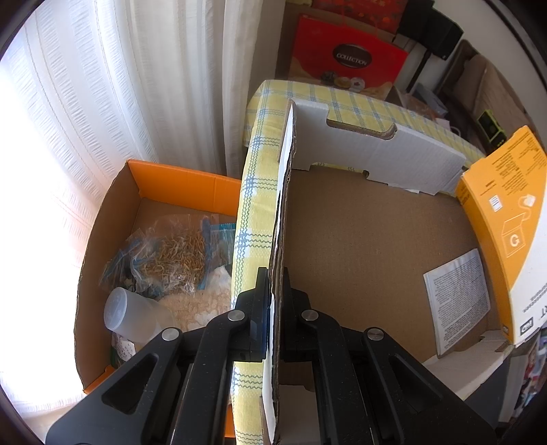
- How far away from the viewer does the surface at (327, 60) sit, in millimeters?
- I'd say 443mm.
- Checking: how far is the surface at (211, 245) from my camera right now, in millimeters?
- It's roughly 275mm from the lens.
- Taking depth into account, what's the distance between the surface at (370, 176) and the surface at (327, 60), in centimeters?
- My estimate is 49.4cm.
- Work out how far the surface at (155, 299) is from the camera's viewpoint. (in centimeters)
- Roughly 22.7cm.
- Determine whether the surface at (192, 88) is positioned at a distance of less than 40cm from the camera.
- Yep
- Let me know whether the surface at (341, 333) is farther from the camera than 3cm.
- Yep
